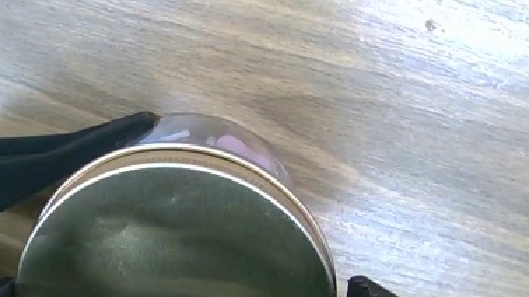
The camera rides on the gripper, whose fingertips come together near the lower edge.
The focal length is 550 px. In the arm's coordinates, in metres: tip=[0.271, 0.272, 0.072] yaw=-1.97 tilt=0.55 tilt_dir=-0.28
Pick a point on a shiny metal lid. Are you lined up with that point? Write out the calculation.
Shiny metal lid: pixel (178, 282)
Going straight down, the gripper lands at: (200, 222)
Gap right in the picture ≈ 0.001 m
Gap up in the picture ≈ 0.008 m, after correcting for the viewing angle (in raw pixels, the point is below the landing spot)
Picture right, in the arm's axes = (cos(yaw), sin(yaw)) = (cos(-1.97), sin(-1.97)) = (-0.389, -0.921)
Picture up, in the arm's axes = (-sin(yaw), cos(yaw)) = (0.921, -0.389)
Move = gap right · picture right + gap up · picture up = 0.001 · (-0.389, -0.921) + 0.008 · (0.921, -0.389) = (0.007, -0.004) m
Goal = tip + move = (0.271, 0.272) + (0.007, -0.004) = (0.278, 0.268) m
Distance to move = √(0.007² + (-0.004)²) = 0.008 m
Lined up (within 0.02 m)? 0.008 < 0.02, so yes
